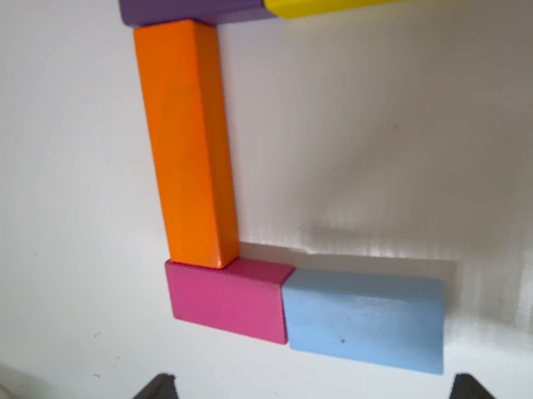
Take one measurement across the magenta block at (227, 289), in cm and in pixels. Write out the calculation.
Real size ≈ 3.0 cm
Opposite edges: (222, 330), (232, 261)
Apparent size = √((232 − 222)² + (330 − 261)²) = 70 px
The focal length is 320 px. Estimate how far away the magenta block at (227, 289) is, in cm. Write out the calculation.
Distance from the camera = focal length × real size / apparent size = 320 × 3.0 / 70 = 13.7 cm
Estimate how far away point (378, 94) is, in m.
0.109
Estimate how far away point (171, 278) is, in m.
0.147
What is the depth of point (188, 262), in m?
0.141
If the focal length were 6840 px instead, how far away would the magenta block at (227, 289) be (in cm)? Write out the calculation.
Distance from the camera = focal length × real size / apparent size = 6840 × 3.0 / 70 = 293.1 cm
